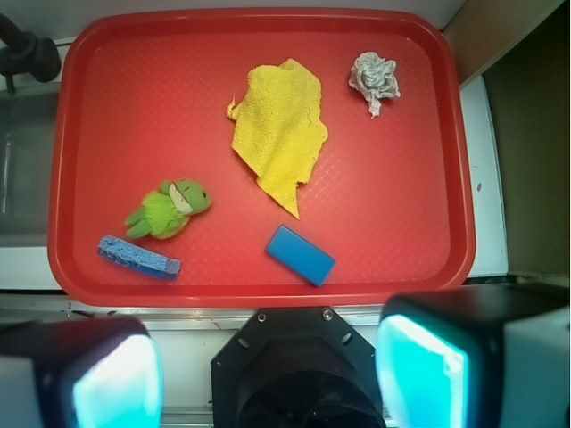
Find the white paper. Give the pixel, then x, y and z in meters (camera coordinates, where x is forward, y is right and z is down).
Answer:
(375, 80), at (0.291, 0.105, -0.139)

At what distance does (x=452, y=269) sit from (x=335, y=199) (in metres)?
0.136

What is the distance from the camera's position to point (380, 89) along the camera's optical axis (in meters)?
0.297

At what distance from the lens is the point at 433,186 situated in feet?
0.985

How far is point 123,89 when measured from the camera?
30.1 cm

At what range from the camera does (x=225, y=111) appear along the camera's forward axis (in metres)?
0.301

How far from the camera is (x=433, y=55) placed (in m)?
0.310

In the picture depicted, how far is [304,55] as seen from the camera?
309mm

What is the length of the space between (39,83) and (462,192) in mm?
474

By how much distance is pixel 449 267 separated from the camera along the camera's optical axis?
0.289m

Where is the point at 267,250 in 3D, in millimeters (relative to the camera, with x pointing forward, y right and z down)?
(280, -4, 30)

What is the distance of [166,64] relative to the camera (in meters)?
0.304

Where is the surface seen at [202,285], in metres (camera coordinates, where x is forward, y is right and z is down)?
(0.284, -0.066, 0.065)

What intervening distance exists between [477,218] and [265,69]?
26.8 centimetres

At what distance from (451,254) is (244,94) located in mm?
268
